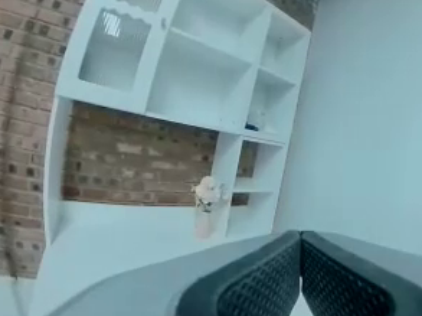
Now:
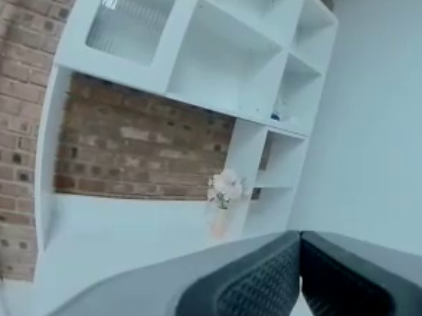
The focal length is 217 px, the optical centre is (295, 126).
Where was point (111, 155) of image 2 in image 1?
[110, 167]
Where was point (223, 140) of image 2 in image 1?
[210, 151]
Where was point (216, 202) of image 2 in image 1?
[201, 207]
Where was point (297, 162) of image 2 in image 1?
[278, 168]
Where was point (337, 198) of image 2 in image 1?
[323, 201]
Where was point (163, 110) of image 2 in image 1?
[153, 127]
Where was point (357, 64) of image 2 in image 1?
[336, 71]
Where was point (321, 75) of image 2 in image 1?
[296, 86]
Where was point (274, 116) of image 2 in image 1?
[250, 126]
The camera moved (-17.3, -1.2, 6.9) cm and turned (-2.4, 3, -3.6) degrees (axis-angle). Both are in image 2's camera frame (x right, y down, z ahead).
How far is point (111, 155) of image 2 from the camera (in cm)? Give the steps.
Same point in image 1: (110, 167)
Lens distortion: too large to triangulate
Depth ≈ 68.9 cm
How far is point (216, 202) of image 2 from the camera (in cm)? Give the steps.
Same point in image 1: (201, 207)
Lens distortion: too large to triangulate
Depth ≈ 80.8 cm
